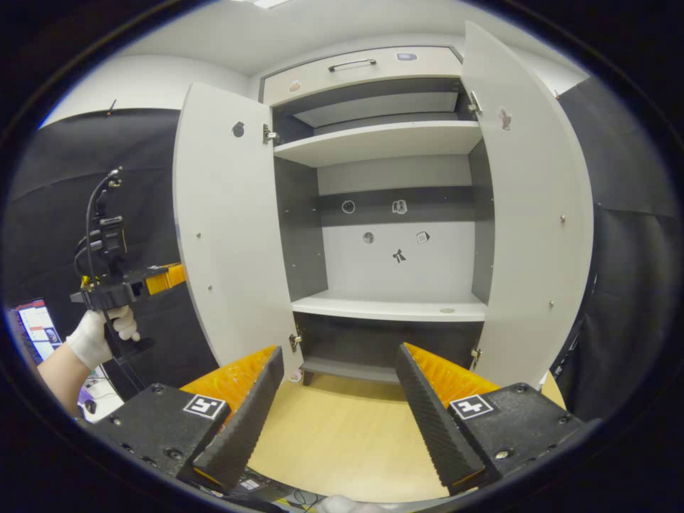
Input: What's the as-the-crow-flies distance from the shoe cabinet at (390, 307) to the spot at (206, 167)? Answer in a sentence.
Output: Between the shoe cabinet at (390, 307) and the spot at (206, 167), the distance is 55.0 centimetres.
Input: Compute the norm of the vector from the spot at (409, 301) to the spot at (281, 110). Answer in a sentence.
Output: The vector from the spot at (409, 301) to the spot at (281, 110) has a length of 70.9 centimetres.
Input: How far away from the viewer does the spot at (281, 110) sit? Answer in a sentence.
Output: The camera sees the spot at (281, 110) at a depth of 49.5 centimetres.
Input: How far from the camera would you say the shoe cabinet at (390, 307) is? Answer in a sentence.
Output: From the lens, the shoe cabinet at (390, 307) is about 57.2 centimetres away.
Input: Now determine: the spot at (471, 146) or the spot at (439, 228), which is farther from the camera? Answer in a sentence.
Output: Out of the spot at (471, 146) and the spot at (439, 228), the one further from the camera is the spot at (439, 228).
